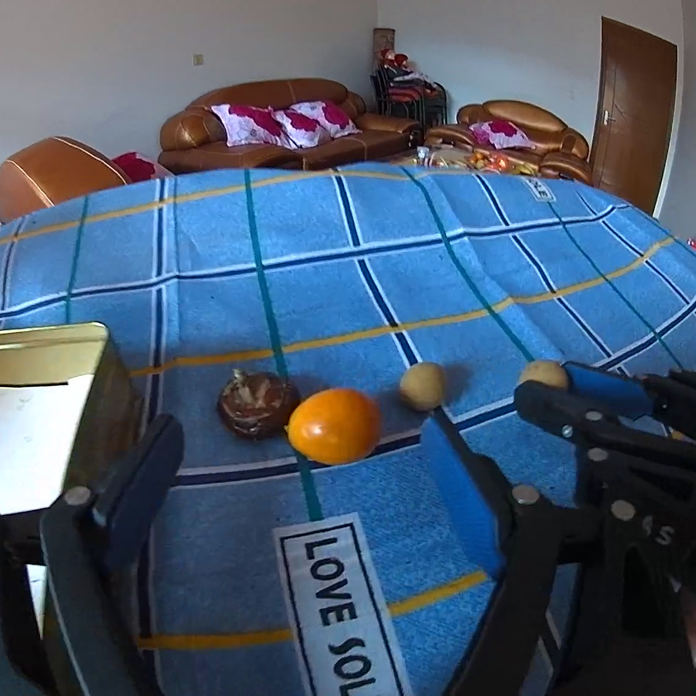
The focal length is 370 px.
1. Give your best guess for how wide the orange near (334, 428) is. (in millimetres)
41mm.
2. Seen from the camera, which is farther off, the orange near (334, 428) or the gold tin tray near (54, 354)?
The gold tin tray.
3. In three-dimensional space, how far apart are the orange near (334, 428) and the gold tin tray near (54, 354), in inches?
6.5in.
